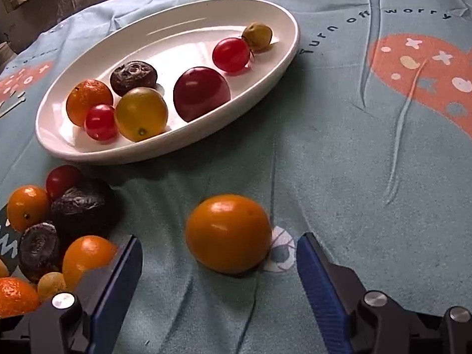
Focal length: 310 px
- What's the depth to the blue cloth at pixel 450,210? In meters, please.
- Estimated at 0.116 meters.
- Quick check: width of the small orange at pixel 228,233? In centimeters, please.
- Close to 3.9 centimeters.
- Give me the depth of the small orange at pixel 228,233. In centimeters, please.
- The small orange at pixel 228,233 sits about 12.5 centimeters away.
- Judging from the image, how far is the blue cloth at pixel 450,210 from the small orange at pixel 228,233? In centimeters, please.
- They're about 10.8 centimeters apart.
